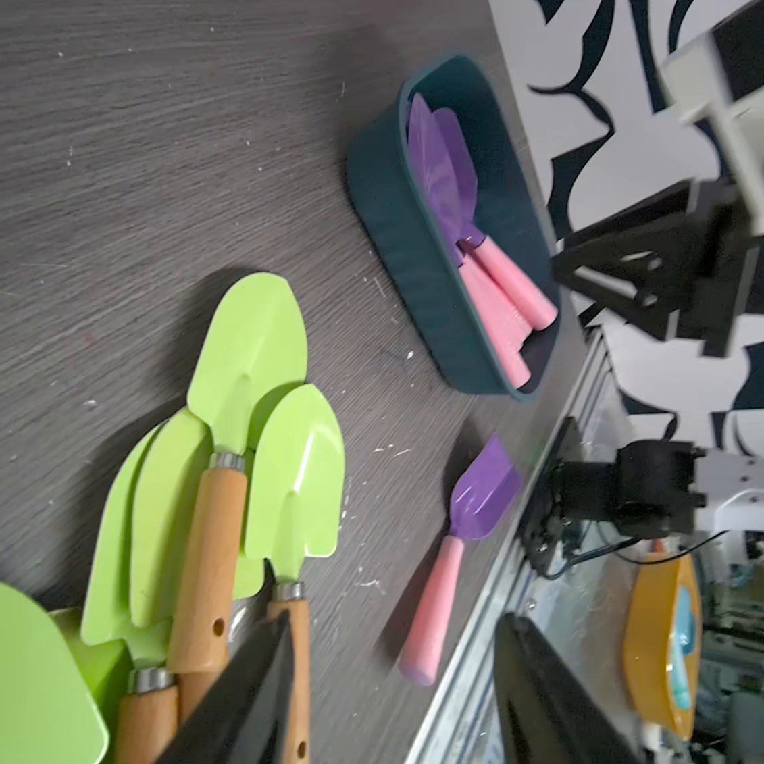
Q: The purple-bladed toy shovel at column 489, row 485: move left or right to align with the gripper? Return JSON.
A: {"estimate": "left"}
Q: Please determine whether the dark teal storage box at column 385, row 192 exceeds 10 cm in straight-line distance from the gripper's fingertips. Return JSON.
A: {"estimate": true}
Q: Please state whether the dark teal storage box at column 385, row 192 is down or up from the purple-bladed toy shovel at column 489, row 485 in the image frame. Return JSON.
A: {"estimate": "up"}
